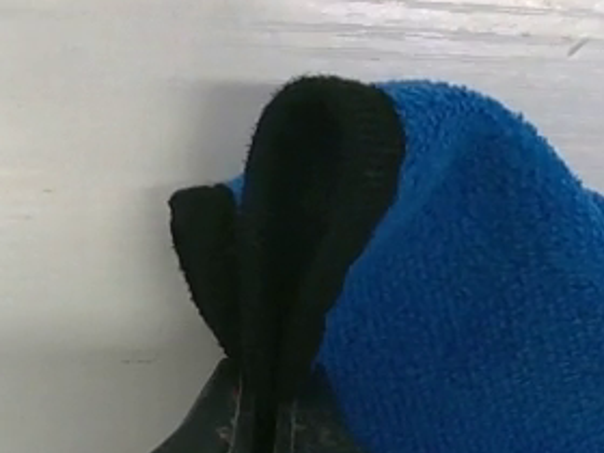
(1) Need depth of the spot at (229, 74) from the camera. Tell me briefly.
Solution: Depth: 135 millimetres.
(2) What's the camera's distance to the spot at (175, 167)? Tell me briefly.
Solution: About 136 millimetres.
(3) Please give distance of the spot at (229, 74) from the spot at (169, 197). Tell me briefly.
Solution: approx 22 millimetres
